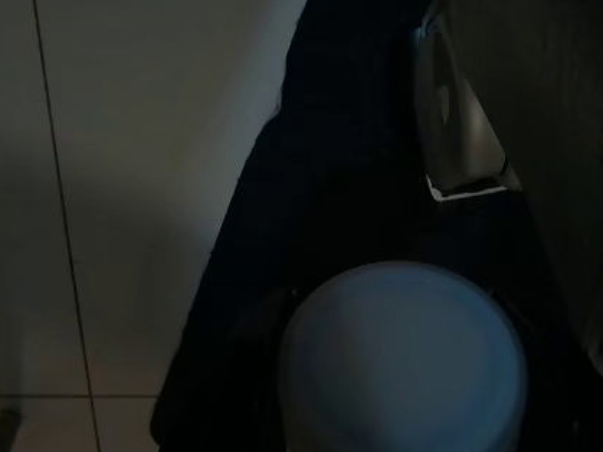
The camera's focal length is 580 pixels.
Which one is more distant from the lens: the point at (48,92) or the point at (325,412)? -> the point at (48,92)
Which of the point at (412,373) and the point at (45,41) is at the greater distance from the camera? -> the point at (45,41)
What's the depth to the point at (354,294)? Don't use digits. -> nine centimetres
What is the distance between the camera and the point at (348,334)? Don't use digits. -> nine centimetres
